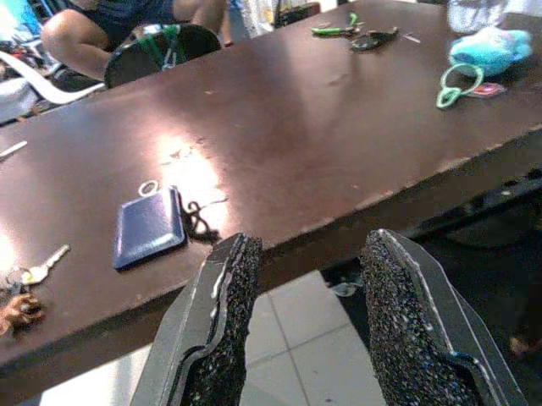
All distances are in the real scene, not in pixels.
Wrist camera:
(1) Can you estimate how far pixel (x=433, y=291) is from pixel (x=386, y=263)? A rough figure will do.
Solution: Looks like 17 millimeters.
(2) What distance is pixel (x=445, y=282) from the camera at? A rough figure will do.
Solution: It's roughly 77 millimeters from the lens.
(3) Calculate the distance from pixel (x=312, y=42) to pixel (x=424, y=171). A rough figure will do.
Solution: Estimated: 495 millimeters.
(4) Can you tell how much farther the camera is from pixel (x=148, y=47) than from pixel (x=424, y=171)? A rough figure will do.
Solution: That's about 765 millimeters.
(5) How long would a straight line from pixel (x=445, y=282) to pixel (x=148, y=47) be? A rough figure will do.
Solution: Around 1192 millimeters, point to point.
